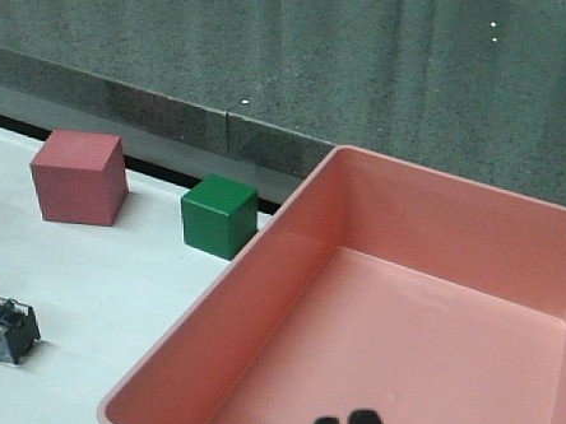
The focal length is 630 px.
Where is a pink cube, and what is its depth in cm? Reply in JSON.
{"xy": [79, 166], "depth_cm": 53.5}
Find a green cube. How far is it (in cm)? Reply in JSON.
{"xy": [221, 206], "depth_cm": 53.1}
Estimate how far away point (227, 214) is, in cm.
52.5
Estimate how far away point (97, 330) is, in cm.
47.9
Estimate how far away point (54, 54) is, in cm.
60.3
